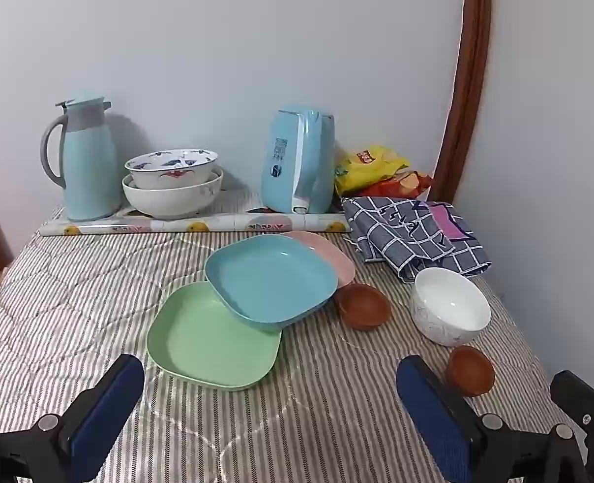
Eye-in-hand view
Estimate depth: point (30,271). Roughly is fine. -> about 36 cm
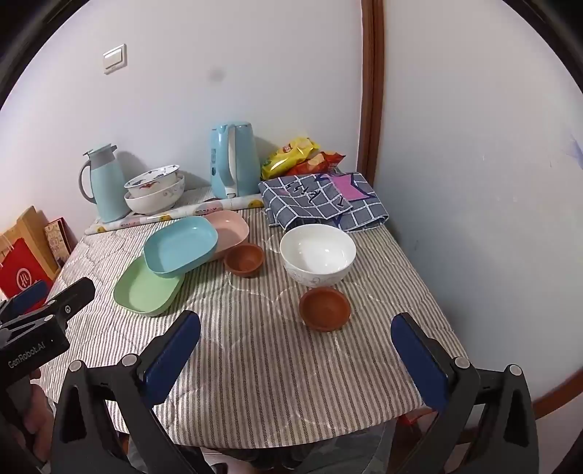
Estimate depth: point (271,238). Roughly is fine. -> about 47 cm
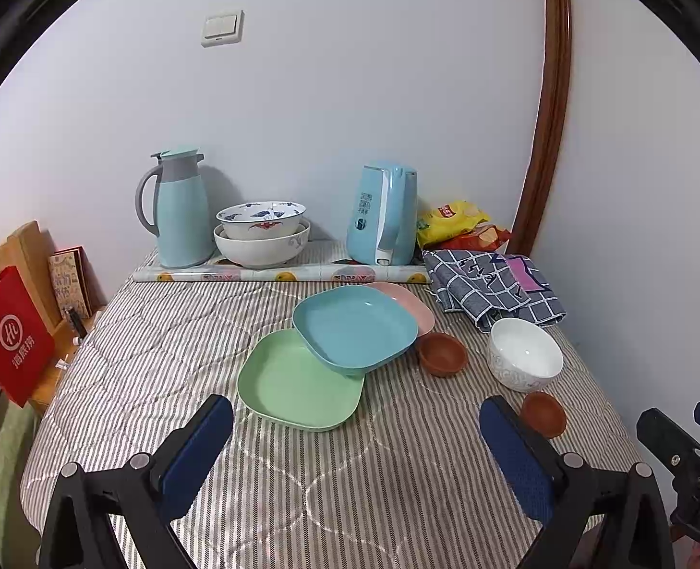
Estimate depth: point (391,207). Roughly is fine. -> about 48 cm
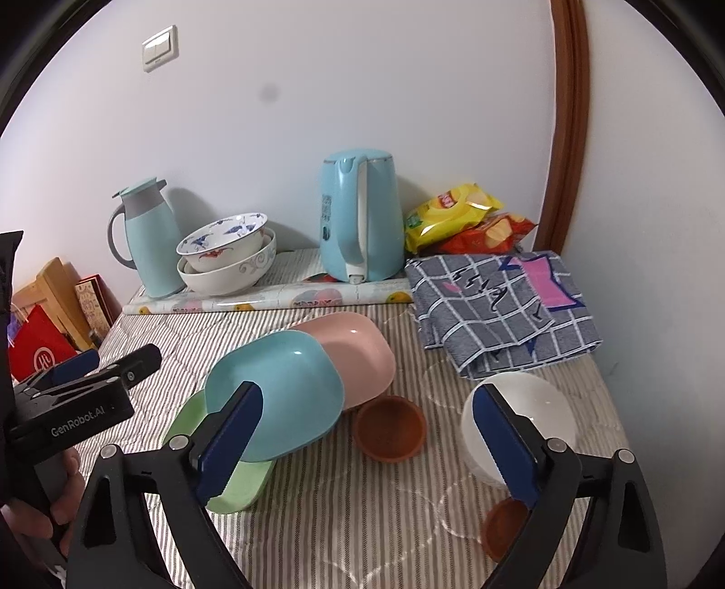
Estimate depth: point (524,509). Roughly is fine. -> about 18 cm
